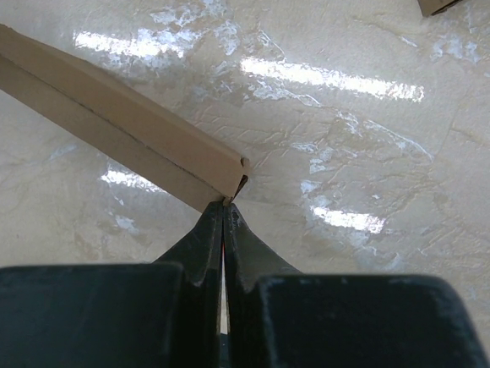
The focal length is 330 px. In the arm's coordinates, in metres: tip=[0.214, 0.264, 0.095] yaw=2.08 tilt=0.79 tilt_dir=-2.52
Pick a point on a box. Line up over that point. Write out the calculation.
Box: at (72, 92)
Going straight down, the gripper lands at: (239, 184)
Offset right in the image: about -0.067 m
Offset up in the image: about 0.052 m
Image right, in the arm's axes = (cos(yaw), sin(yaw)) = (cos(2.08), sin(2.08)) = (-0.487, 0.873)
Image up, in the arm's axes = (-sin(yaw), cos(yaw)) = (-0.873, -0.487)
Move = offset right * image right + offset up * image up = -0.067 * (-0.487, 0.873) + 0.052 * (-0.873, -0.487) = (-0.013, -0.084) m
Goal = tip + move = (0.214, 0.264) + (-0.013, -0.084) = (0.201, 0.180) m
Distance to move = sqrt((-0.013)^2 + (-0.084)^2) = 0.085 m
Lined up to begin with (within 0.02 m)? 0.085 >= 0.02, so no
